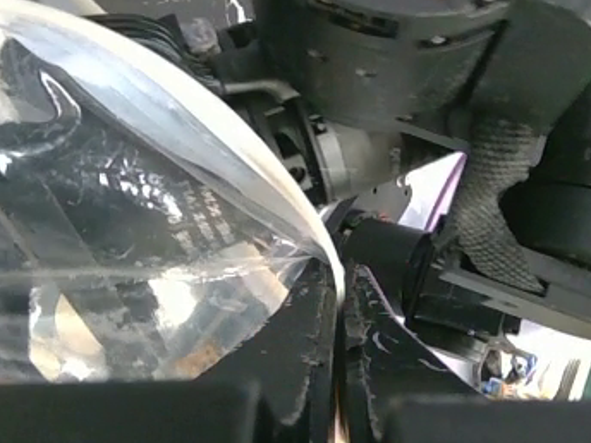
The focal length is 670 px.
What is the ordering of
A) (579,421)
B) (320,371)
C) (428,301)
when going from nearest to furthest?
(579,421)
(320,371)
(428,301)

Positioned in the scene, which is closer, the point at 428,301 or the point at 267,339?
the point at 267,339

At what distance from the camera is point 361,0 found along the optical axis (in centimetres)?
9.9

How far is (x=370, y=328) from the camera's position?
4.00 inches

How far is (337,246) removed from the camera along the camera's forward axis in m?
0.465

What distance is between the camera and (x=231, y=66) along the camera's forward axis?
6.47 inches

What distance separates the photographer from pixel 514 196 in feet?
0.553

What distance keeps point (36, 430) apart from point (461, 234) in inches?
5.53

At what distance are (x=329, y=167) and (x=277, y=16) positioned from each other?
2.39 inches

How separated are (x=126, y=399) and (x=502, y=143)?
5.12 inches

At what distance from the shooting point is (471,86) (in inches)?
5.34

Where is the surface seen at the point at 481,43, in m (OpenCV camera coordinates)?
(0.033, -0.032, 0.115)

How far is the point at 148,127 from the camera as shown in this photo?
159 mm

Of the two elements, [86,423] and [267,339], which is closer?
[86,423]

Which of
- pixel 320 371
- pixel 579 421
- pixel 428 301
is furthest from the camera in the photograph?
pixel 428 301

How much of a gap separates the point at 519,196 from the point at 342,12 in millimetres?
85

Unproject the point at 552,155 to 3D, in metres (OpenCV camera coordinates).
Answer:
(0.065, -0.017, 0.164)

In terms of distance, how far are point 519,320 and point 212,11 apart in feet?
0.785

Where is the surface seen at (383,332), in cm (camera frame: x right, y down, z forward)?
(1.3, 1.7, 10.1)

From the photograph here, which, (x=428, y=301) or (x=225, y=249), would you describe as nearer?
(x=225, y=249)

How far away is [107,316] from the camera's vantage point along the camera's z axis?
0.172 m

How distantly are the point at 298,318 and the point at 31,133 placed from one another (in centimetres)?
9.3

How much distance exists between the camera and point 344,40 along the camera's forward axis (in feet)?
0.373
